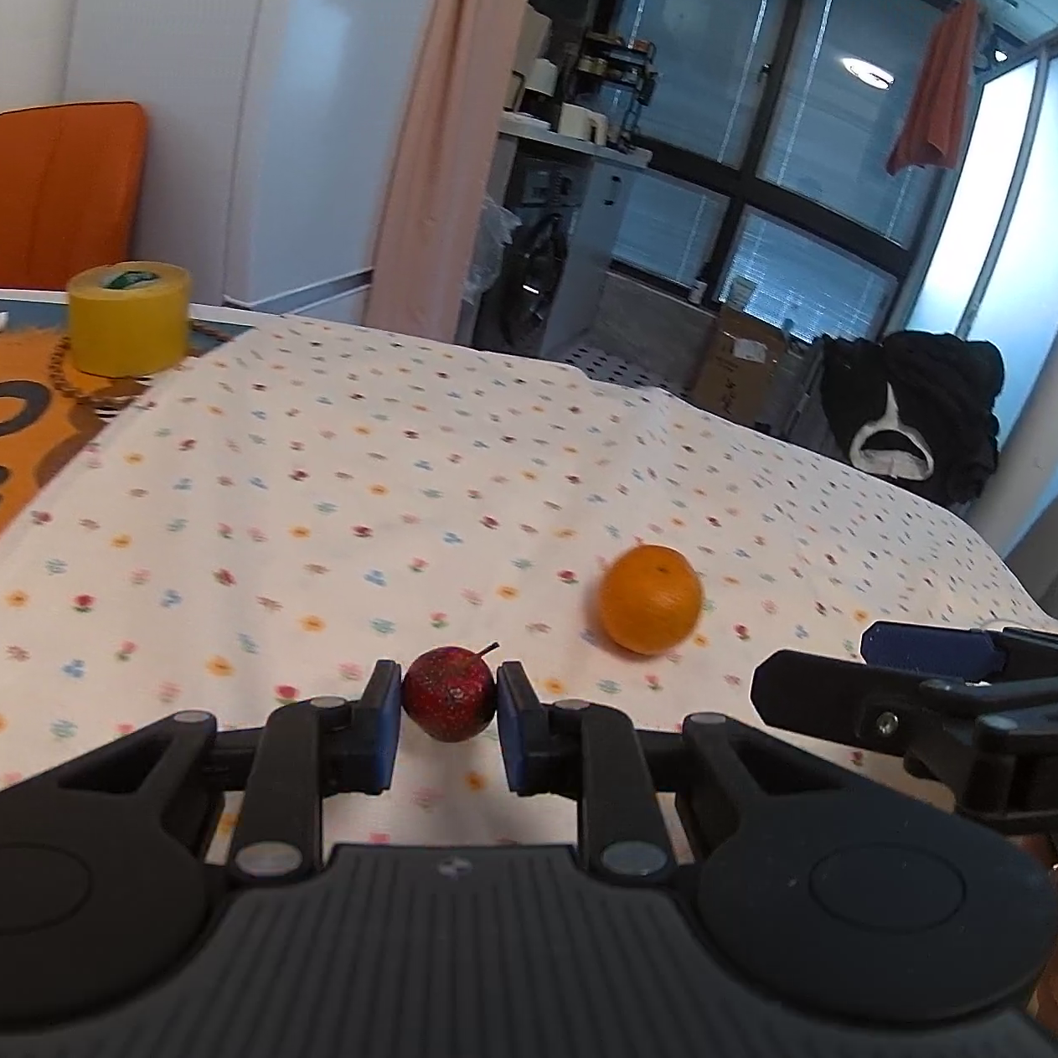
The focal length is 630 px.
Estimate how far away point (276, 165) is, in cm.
73.1
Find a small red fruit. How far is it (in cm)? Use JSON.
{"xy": [446, 685], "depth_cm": 14.0}
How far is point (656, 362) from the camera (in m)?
2.630
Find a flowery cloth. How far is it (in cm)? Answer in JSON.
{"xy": [321, 500], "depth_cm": 27.1}
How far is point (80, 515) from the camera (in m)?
0.217
